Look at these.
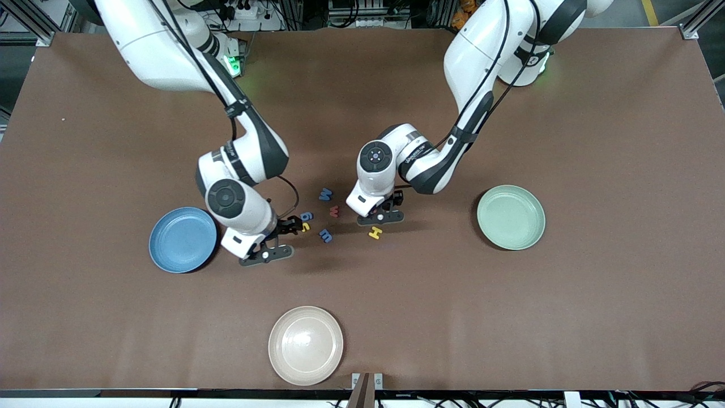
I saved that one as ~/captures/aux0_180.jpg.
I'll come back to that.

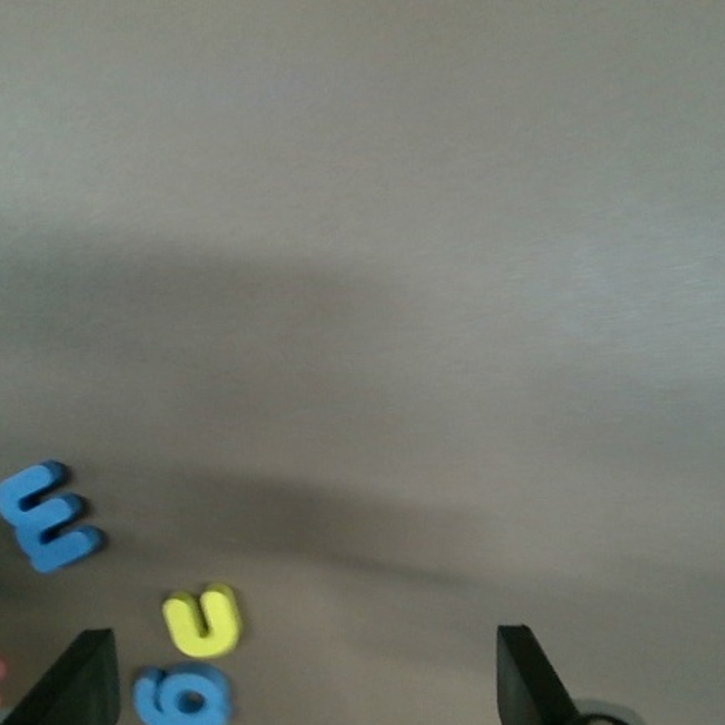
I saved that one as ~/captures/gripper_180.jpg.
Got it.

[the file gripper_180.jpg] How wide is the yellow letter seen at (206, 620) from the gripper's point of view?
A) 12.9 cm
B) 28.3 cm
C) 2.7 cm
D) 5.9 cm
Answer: C) 2.7 cm
